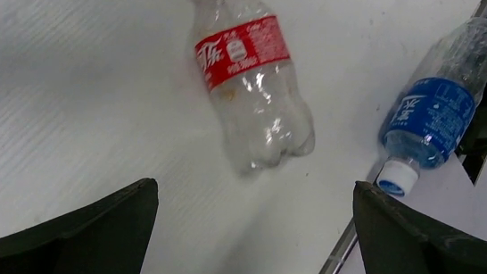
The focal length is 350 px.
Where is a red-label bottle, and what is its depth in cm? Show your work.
Position in the image: (246, 73)
Endpoints: (200, 68), (284, 41)
Size in the image = sqrt((284 - 200)**2 + (68 - 41)**2) = 88 px
Real size ~ 5.9 cm
Distance = focal length * real size / size in the image = 350 * 5.9 / 88 = 23.5 cm
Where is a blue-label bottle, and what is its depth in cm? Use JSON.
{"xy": [438, 109], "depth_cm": 31.3}
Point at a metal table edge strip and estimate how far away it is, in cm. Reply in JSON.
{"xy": [331, 265], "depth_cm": 31.7}
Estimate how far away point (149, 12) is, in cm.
24.4
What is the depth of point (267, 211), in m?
0.287
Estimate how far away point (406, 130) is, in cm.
31.4
